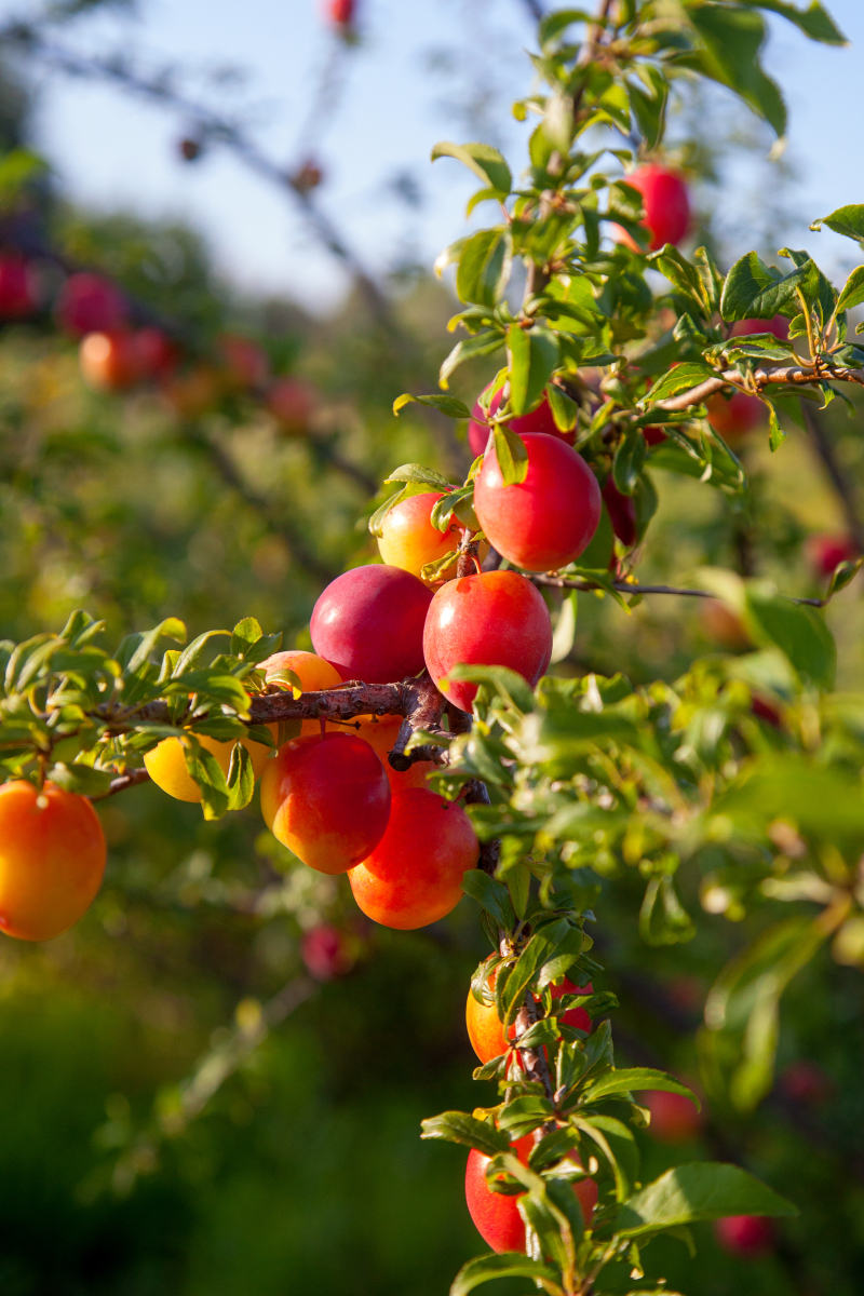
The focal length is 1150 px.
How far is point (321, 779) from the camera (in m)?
0.270
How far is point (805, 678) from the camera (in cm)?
19.2
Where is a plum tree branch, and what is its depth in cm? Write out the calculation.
Pixel: (645, 589)
Opposite edges: (531, 578), (824, 604)
Size in the image = sqrt((824 - 531)^2 + (604 - 578)^2) = 294 px
Actual size: about 7.7 cm
Depth = focal length * actual size / size in the image = 1150 * 7.7 / 294 = 30.1 cm
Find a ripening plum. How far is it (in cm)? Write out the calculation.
Pixel: (416, 862)
Opposite edges: (382, 926), (450, 801)
Size in the image = sqrt((450 - 382)^2 + (926 - 801)^2) = 142 px
Actual size: about 3.5 cm
Depth = focal length * actual size / size in the image = 1150 * 3.5 / 142 = 28.3 cm
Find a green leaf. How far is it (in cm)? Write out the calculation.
Pixel: (699, 1199)
Opposite edges: (621, 1211), (791, 1201)
Size in the image = sqrt((791 - 621)^2 + (1211 - 1201)^2) = 170 px
Actual size: about 3.4 cm
Depth = focal length * actual size / size in the image = 1150 * 3.4 / 170 = 23.0 cm
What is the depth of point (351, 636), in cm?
28.9
